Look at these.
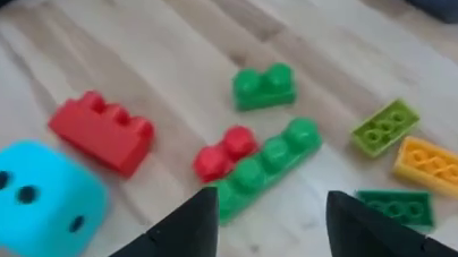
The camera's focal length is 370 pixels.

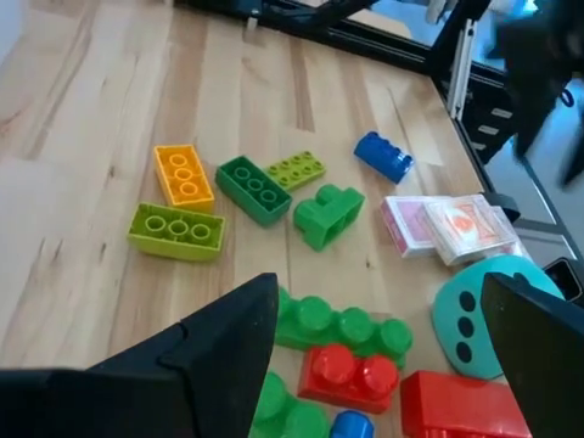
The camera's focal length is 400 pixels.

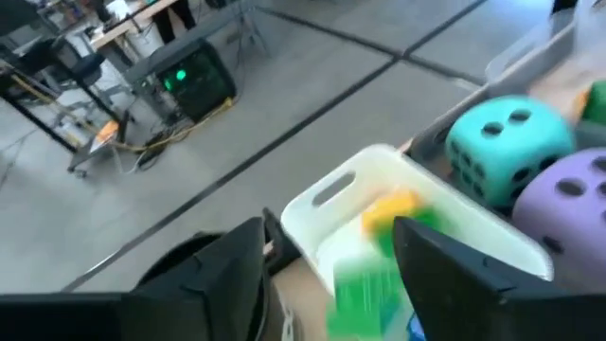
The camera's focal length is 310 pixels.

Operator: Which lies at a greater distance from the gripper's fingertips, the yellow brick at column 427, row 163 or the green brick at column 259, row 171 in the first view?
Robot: The yellow brick.
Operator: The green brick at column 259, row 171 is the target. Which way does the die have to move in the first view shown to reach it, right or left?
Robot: Right.
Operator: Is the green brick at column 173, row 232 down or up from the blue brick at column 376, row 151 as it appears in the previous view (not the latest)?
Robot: Down.
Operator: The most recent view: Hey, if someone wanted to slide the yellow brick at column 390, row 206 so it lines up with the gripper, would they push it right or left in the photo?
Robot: Left.
